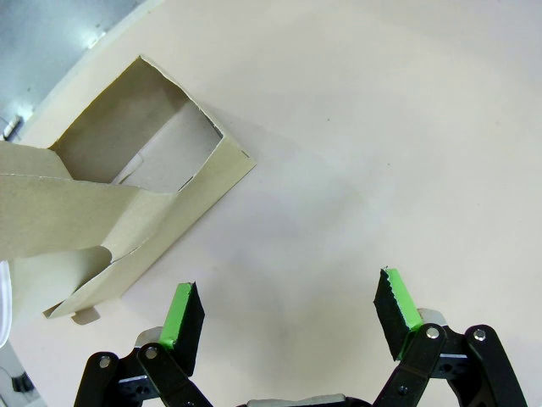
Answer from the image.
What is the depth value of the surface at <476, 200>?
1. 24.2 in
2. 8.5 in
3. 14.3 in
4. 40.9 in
2. 8.5 in
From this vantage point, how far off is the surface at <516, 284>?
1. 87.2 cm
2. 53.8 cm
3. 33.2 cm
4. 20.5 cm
4. 20.5 cm
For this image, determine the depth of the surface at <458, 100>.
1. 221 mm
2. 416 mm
1. 221 mm
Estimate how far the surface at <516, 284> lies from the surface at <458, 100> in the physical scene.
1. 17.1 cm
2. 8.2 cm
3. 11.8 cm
1. 17.1 cm
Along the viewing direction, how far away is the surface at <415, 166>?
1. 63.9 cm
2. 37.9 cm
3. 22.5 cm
3. 22.5 cm
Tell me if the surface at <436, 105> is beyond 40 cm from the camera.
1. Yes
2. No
2. No
